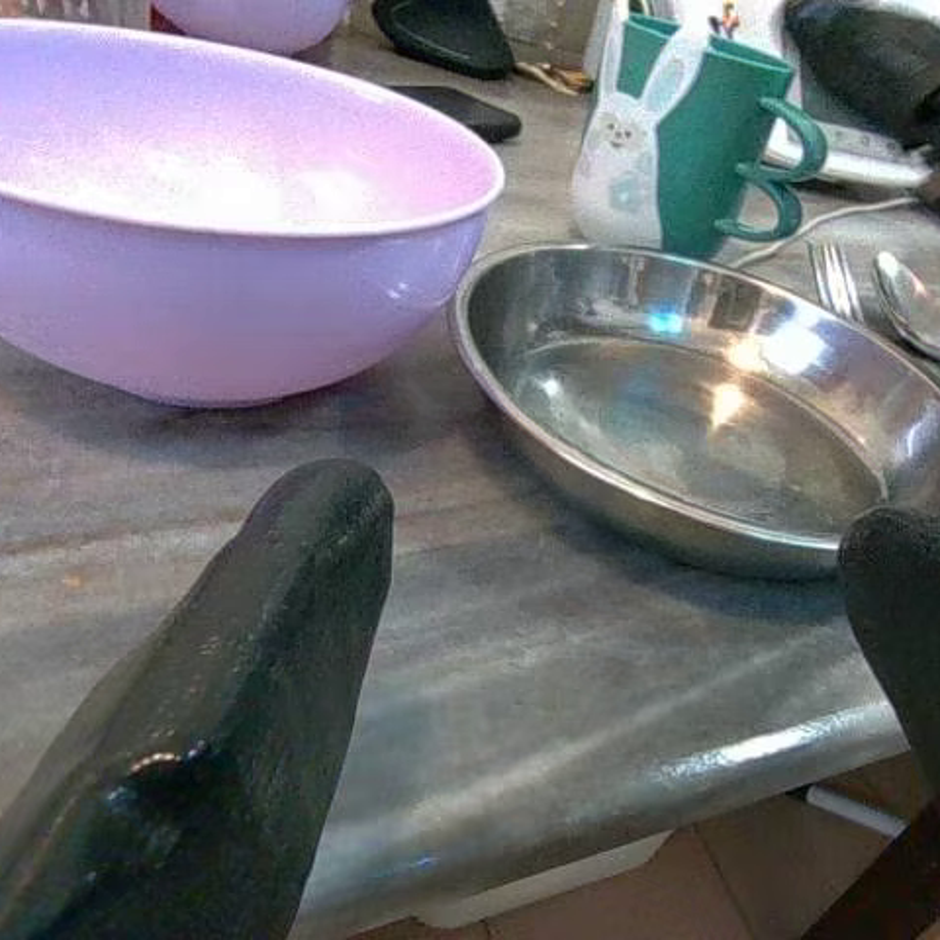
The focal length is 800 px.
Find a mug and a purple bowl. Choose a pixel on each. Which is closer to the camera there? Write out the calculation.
Mug: at (690, 102), depth ≈ 30.1 cm
Purple bowl: at (284, 245), depth ≈ 14.6 cm
Compare the depths: 14.6 < 30.1
Closer to the camera: purple bowl
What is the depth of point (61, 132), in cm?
20.9
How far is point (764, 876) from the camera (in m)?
0.913
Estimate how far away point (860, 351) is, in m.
0.273
